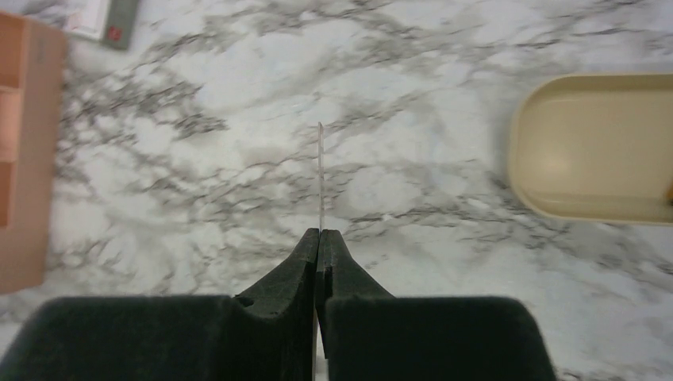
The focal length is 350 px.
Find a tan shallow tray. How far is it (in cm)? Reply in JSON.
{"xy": [592, 136], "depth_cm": 26.6}
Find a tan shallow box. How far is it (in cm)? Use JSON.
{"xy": [31, 41], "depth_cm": 38.5}
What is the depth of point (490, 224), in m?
0.293
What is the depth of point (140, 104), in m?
0.392
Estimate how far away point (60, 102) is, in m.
0.425
